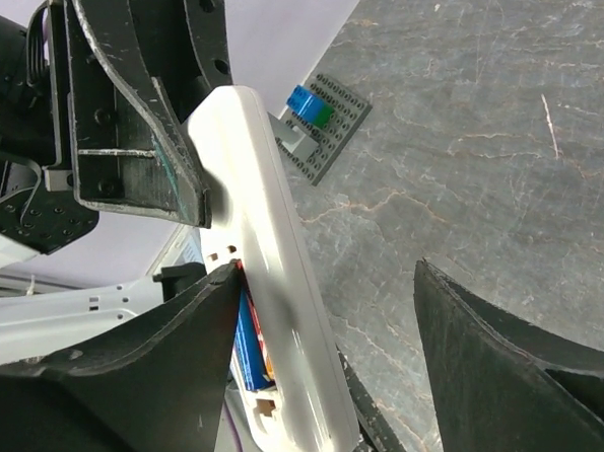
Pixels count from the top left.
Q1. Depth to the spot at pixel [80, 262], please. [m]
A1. 0.778 m or so.

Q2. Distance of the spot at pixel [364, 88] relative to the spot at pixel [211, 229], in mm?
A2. I get 469 mm.

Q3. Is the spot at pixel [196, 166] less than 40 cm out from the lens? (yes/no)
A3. yes

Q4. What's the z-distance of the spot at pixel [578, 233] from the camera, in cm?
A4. I'd say 34.5 cm.

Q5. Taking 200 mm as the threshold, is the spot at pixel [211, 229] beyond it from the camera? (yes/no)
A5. no

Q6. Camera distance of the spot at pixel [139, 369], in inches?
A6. About 2.9 in.

